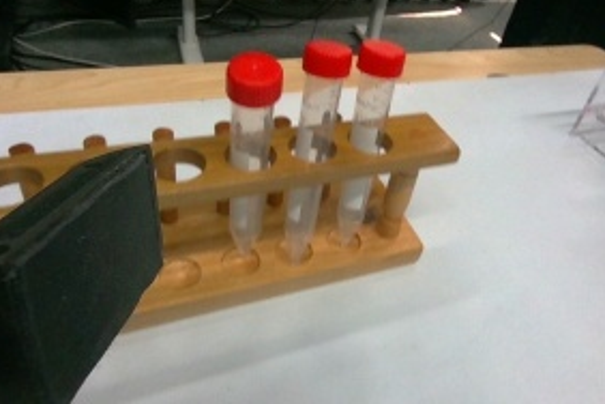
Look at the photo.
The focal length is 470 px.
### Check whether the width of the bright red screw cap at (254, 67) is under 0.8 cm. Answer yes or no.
No.

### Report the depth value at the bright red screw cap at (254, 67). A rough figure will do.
Its depth is about 17 cm.

